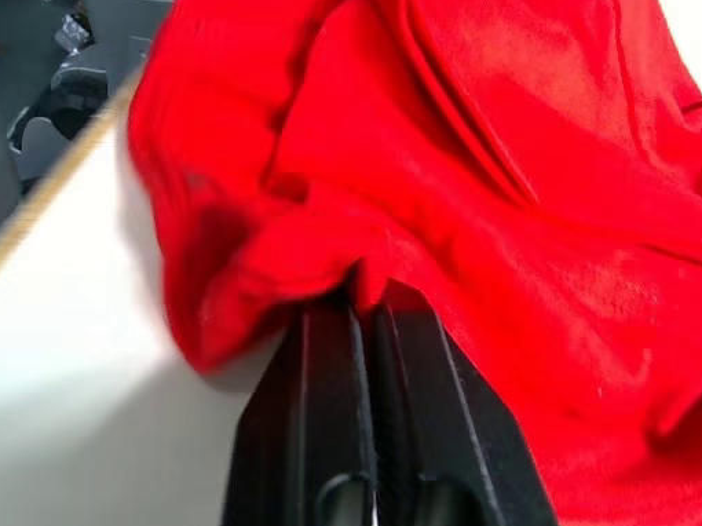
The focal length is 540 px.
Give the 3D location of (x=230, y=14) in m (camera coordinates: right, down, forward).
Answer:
(-0.025, -0.051, 0.108)

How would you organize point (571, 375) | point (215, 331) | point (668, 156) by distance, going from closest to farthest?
point (215, 331) < point (571, 375) < point (668, 156)

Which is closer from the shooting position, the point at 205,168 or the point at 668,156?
the point at 205,168

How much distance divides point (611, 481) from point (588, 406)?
16mm

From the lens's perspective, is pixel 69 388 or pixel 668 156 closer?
pixel 69 388

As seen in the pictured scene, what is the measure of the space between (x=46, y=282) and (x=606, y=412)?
0.370 ft

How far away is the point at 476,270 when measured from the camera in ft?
0.355

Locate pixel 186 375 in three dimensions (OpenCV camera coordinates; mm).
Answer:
(-27, 19, 90)

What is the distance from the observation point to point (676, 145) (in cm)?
19.2

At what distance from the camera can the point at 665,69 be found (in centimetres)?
21.0

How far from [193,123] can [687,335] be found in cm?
12.2

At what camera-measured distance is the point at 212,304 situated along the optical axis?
81 mm

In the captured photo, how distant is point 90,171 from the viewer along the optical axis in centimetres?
9.3

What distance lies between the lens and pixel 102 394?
8.6 cm

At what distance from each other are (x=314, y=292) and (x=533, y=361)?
0.186 ft

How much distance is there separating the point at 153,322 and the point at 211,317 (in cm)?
1.4

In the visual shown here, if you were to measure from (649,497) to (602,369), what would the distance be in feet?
0.096

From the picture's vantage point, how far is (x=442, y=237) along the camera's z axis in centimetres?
10.7

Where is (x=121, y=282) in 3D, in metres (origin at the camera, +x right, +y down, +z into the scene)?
(-0.040, 0.003, 0.093)

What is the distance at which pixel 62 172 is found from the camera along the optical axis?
0.093m

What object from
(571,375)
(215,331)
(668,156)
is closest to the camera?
(215,331)

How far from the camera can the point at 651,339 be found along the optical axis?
129 millimetres
